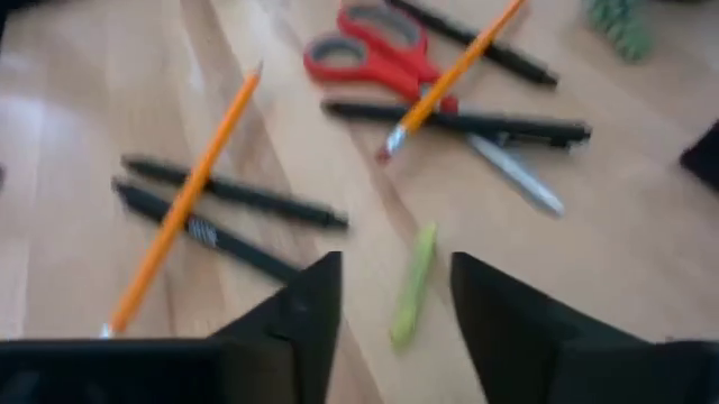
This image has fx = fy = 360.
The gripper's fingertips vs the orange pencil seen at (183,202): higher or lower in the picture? lower
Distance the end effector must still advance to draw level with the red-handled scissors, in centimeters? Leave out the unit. 13.8
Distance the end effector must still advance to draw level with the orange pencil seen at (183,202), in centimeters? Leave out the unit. 6.9
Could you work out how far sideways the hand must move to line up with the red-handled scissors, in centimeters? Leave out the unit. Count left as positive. -1.1
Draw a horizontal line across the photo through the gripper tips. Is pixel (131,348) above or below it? below
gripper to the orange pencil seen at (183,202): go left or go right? left
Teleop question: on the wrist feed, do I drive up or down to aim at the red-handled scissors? up
